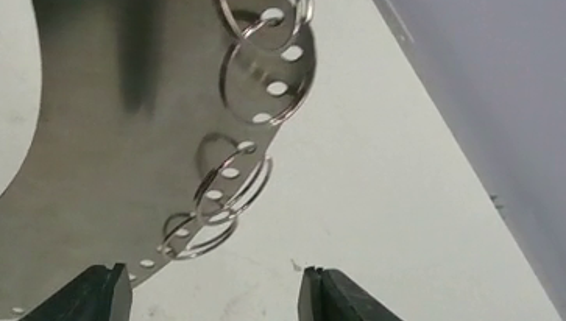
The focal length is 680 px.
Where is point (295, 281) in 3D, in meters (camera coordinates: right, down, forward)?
(0.008, 0.091, 0.505)

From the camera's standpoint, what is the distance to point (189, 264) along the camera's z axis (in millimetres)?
463

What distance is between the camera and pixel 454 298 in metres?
0.59

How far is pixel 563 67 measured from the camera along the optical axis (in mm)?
693

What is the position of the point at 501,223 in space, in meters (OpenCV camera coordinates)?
(0.217, 0.064, 0.694)

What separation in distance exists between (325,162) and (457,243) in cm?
14.9

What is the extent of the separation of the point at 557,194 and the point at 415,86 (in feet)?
0.60

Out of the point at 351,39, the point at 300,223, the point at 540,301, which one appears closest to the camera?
the point at 300,223

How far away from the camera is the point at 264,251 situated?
50.5 cm

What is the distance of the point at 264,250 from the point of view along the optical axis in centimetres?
50.6

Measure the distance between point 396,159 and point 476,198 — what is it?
100 millimetres

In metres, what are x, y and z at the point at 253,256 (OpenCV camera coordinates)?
(-0.023, 0.071, 0.497)

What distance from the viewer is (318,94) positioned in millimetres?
655

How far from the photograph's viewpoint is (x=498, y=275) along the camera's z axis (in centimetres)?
64.2

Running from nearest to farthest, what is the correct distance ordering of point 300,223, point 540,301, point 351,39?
point 300,223, point 540,301, point 351,39

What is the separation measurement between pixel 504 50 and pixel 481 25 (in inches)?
1.63

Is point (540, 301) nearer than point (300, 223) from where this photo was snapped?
No

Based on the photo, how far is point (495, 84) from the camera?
0.76 m

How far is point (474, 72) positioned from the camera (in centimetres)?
77.5

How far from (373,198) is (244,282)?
0.584 ft

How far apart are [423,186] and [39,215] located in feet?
1.72
